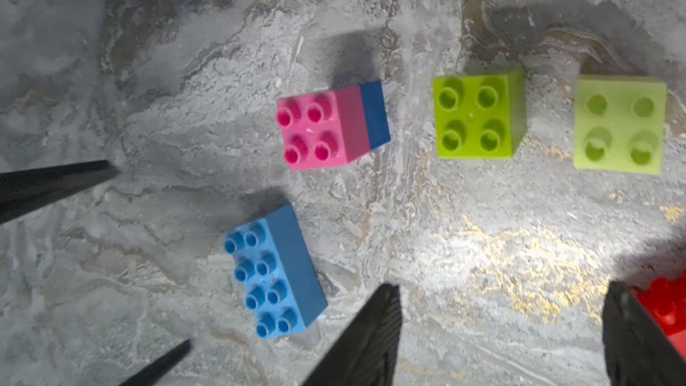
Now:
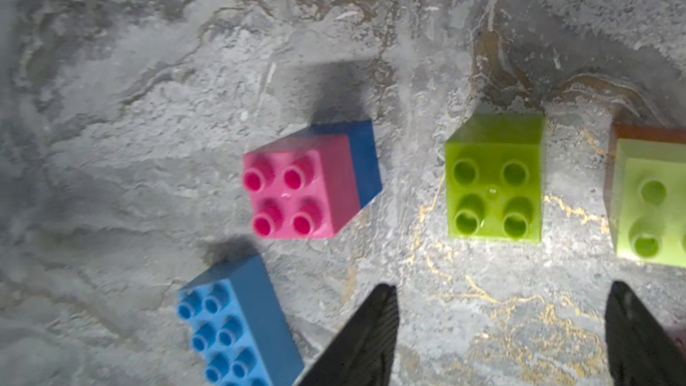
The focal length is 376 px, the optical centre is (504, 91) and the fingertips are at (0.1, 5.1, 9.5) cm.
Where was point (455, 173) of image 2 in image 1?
[440, 101]
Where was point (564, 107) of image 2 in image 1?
[539, 59]
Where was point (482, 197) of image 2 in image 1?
[463, 121]
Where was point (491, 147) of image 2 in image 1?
[469, 79]
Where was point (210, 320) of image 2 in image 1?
[250, 256]
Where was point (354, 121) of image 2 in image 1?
[366, 81]
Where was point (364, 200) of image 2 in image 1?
[373, 142]
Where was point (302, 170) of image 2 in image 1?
[322, 106]
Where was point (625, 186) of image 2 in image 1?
[578, 106]
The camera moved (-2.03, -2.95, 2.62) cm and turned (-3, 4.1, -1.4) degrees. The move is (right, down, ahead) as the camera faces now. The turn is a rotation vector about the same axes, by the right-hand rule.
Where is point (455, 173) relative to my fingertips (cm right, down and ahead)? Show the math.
In image 1: (440, 101)
Lens distortion: small
Without the rotation = (440, 101) rotated by (3, -4.1, 1.4) degrees = (412, 79)
Parallax in y = 79 − 173 = -94 px
Pixels from centre = 79 − 91 = -12 px
Depth = (focal length × move down − pixels from centre × move ahead) ÷ parallax = (376 × (-2.95) − (-12) × 2.62) ÷ (-94) = (-1109.2 − (-31.44)) ÷ (-94) = -1077.76 ÷ (-94) = 11.5 cm
Right of the camera ≈ -1.5 cm
Down from the camera ≈ 2.3 cm
From the fingertips = (right, down, depth) − fingertips = (-1.5, 2.3, 11.5) − (0.1, 5.1, 9.5) = (-1.6, -2.8, 2.0) cm
Would the fingertips close on that exact spot? no
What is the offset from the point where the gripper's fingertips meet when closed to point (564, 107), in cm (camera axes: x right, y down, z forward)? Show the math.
In image 1: (539, 59)
Lens distortion: small
Without the rotation = (539, 59) rotated by (3, -4.1, 1.4) degrees = (513, 40)
Parallax in y = 40 − 107 = -67 px
Pixels from centre = 40 − 91 = -51 px
Depth = (focal length × move down − pixels from centre × move ahead) ÷ parallax = (376 × (-2.95) − (-51) × 2.62) ÷ (-67) = (-1109.2 − (-133.62)) ÷ (-67) = -975.58 ÷ (-67) = 14.6 cm
Right of the camera = (x − centre x) × depth ÷ focal length = (564 − 504) × 14.6 ÷ 376 = 2.3 cm
Down from the camera = (y − centre y) × depth ÷ focal length = (107 − 91) × 14.6 ÷ 376 = 0.6 cm
From the fingertips = (right, down, depth) − fingertips = (2.3, 0.6, 14.6) − (0.1, 5.1, 9.5) = (2.2, -4.5, 5.1) cm
Would the fingertips close on that exact spot? no
